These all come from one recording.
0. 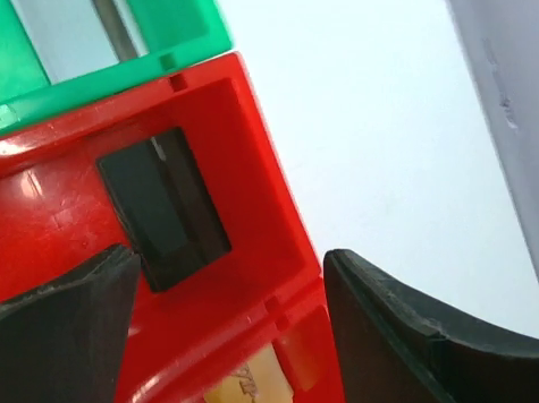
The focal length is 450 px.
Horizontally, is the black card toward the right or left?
Left
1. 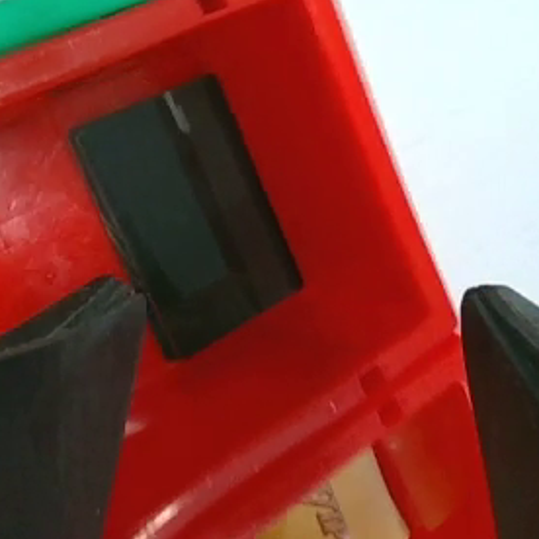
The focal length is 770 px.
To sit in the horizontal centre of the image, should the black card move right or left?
Right
